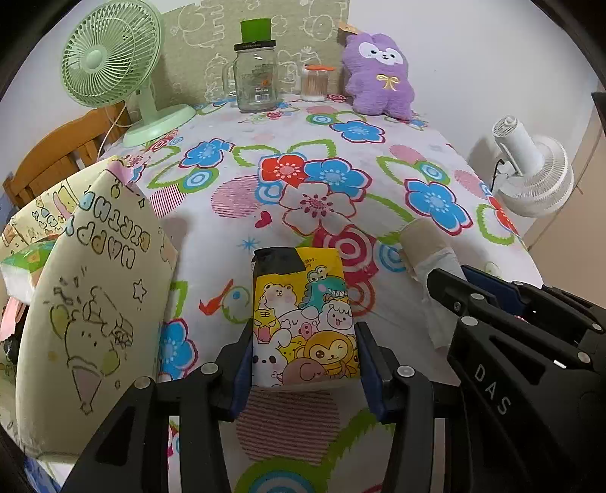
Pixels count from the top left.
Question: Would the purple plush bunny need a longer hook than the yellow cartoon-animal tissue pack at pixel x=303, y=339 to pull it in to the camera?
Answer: yes

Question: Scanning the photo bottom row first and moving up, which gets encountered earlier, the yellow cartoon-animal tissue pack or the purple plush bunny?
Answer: the yellow cartoon-animal tissue pack

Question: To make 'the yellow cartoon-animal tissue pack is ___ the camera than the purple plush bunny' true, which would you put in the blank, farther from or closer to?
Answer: closer to

